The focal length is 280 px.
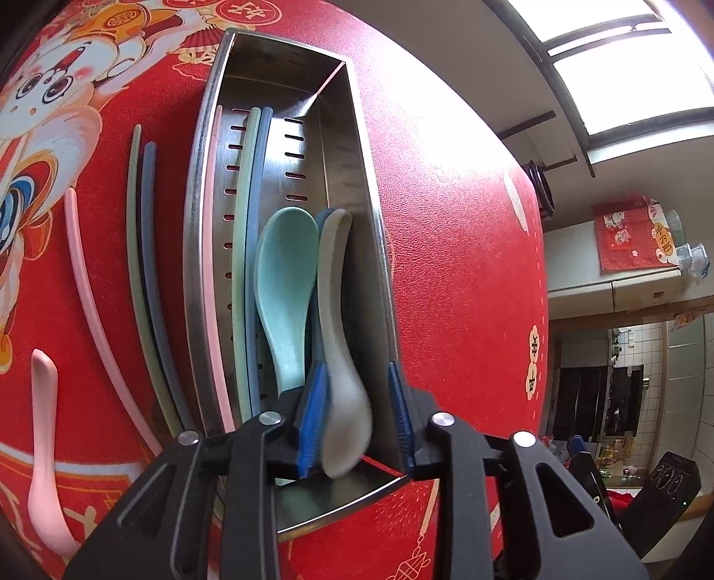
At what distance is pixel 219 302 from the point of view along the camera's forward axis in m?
0.12

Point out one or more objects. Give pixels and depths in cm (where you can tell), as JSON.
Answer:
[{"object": "steel utensil tray", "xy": [365, 188], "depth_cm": 13.9}, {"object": "pink spoon", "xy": [42, 428]}, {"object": "grey spoon", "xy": [341, 339], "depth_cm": 14.3}, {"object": "teal spoon", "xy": [283, 277], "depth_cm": 13.2}]

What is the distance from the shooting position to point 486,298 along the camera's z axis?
27.1cm

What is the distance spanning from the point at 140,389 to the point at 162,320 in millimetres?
36

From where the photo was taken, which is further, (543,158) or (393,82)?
(543,158)

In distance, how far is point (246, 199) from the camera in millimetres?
135

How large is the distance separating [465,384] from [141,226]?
0.27 metres

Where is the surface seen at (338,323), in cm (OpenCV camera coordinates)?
(-0.9, 1.4, 14.5)

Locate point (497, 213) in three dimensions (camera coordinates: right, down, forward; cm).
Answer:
(19.4, -11.2, 32.5)

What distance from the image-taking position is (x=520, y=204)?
399 mm

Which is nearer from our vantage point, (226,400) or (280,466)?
(280,466)

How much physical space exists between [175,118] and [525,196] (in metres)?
0.55

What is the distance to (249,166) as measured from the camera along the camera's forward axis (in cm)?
13.7

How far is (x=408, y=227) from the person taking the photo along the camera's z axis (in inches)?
8.34

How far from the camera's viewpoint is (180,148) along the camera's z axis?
0.12 m

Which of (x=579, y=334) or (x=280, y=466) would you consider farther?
(x=579, y=334)

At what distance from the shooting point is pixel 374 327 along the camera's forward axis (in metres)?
0.14

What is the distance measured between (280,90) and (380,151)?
0.317ft
